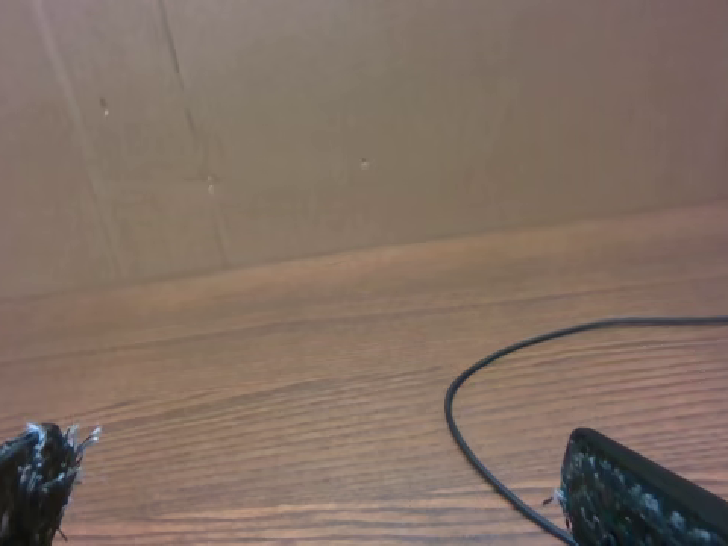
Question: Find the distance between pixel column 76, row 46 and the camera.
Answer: I'd estimate 52.3 centimeters.

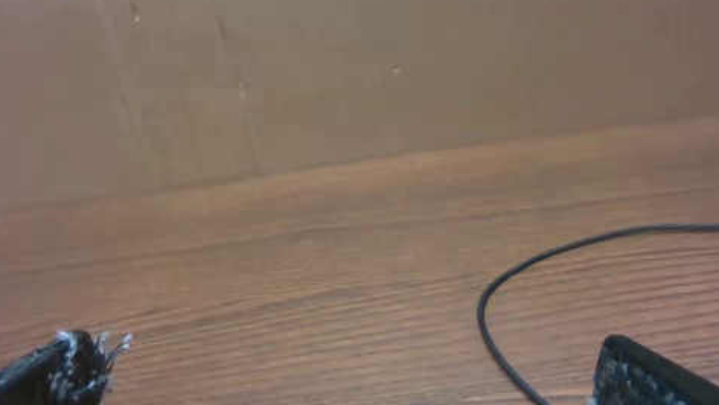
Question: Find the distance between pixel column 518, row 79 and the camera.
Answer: I'd estimate 58.7 centimeters.

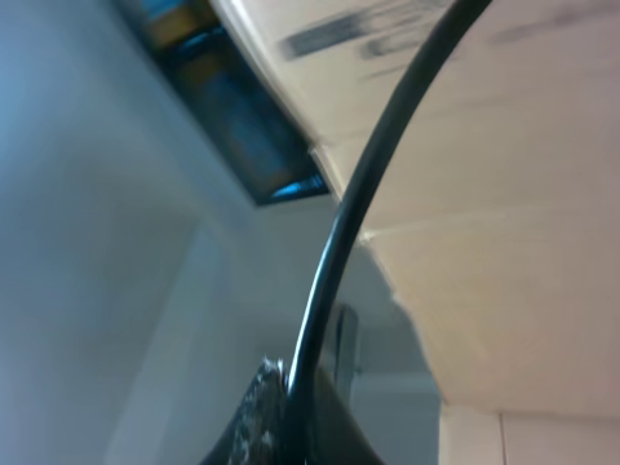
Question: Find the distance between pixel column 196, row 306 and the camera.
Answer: I'd estimate 297.7 centimeters.

